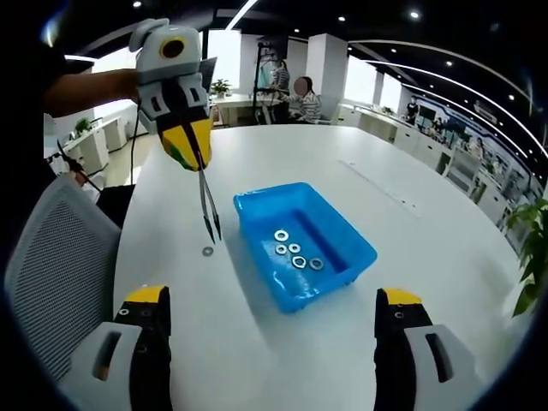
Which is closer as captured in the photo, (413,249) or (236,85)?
(413,249)

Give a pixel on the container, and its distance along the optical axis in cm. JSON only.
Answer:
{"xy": [360, 248], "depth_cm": 19.9}

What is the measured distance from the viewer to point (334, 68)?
125.17 inches

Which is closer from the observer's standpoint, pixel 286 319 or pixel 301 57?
pixel 286 319

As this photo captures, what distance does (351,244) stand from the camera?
0.212m

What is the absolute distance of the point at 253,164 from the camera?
447mm

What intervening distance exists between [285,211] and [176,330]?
23.7 cm

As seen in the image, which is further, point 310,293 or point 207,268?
point 207,268

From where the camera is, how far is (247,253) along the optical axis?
236mm

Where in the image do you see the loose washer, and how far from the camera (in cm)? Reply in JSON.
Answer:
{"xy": [207, 250], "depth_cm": 23.3}

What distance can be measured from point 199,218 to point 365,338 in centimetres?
29.3

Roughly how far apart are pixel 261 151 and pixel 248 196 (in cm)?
30.5

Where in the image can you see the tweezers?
(205,212)

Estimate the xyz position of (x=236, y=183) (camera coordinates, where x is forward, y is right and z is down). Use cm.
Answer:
(37.2, -8.2, -5.3)

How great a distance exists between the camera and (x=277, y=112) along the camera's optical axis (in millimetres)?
2231

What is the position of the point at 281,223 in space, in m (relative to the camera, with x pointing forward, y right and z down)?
(0.284, 0.009, 0.022)

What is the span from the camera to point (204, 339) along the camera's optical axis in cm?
13.9

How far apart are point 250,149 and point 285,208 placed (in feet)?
1.019

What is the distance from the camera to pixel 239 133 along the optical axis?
0.679 m

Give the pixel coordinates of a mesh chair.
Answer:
(51, 266)

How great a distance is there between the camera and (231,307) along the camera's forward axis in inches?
6.84
